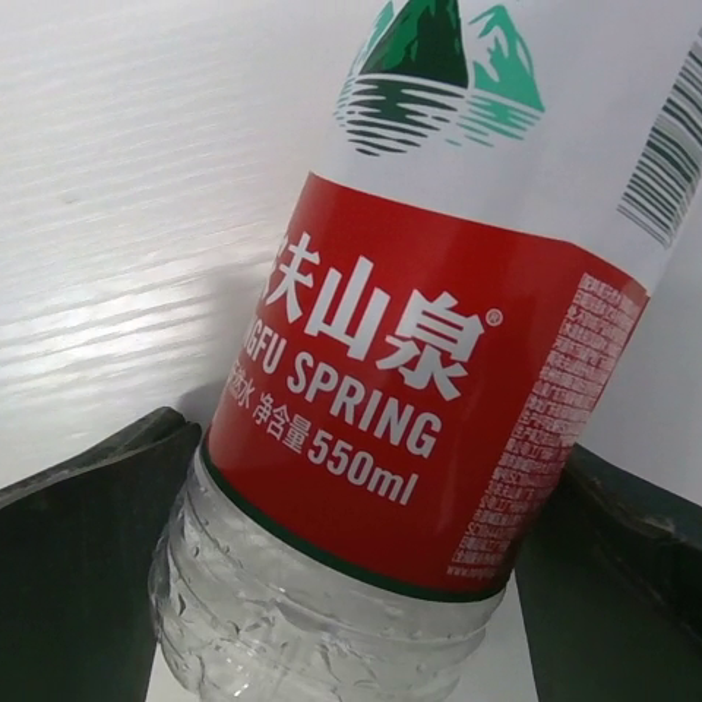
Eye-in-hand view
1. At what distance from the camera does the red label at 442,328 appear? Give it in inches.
About 3.4 inches.
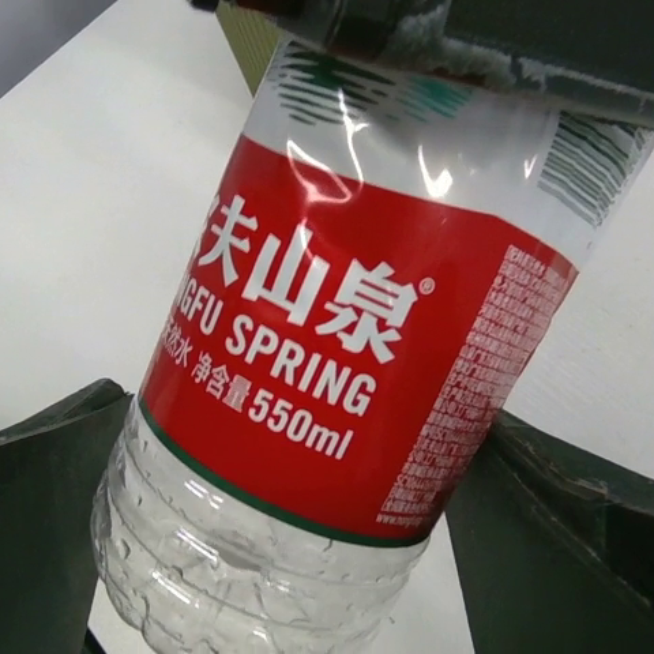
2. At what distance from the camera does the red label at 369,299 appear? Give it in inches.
About 3.2 inches.
